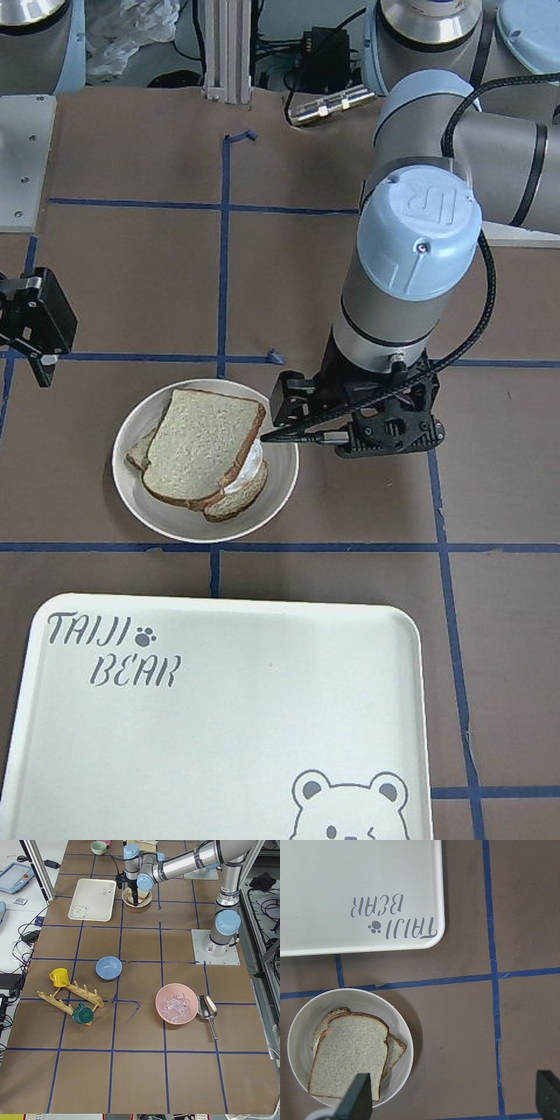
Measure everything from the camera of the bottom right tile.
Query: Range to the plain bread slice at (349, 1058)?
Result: 0.407 meters, roughly.
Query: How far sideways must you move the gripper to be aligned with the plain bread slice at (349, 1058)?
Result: 0.137 meters to the left to line up with the plain bread slice at (349, 1058).
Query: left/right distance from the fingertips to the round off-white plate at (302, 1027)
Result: For the round off-white plate at (302, 1027): 0.219 meters to the left.
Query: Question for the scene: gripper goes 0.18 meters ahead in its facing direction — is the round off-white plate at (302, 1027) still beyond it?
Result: Yes.
